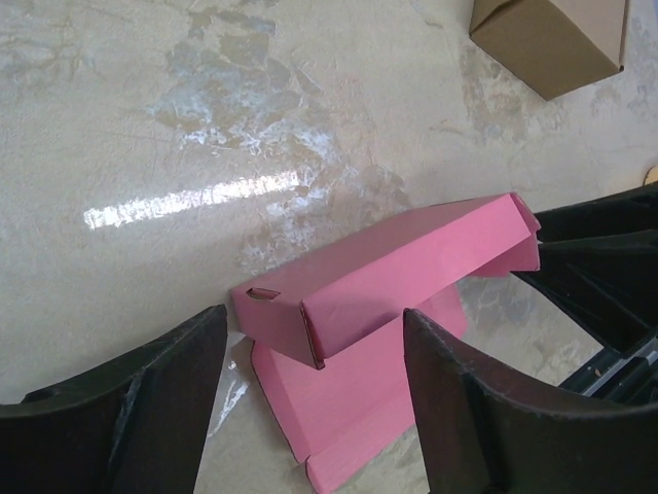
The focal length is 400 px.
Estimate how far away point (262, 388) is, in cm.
21.2
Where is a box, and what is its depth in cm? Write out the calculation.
Pixel: (560, 45)
Endpoints: (483, 49), (623, 49)
Size in the image = 623 − 483 = 140 px
Physical size ≈ 10.8 cm
Distance = focal length × physical size / size in the image = 400 × 10.8 / 140 = 30.9 cm
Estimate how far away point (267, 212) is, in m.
0.220
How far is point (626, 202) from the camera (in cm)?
22.9
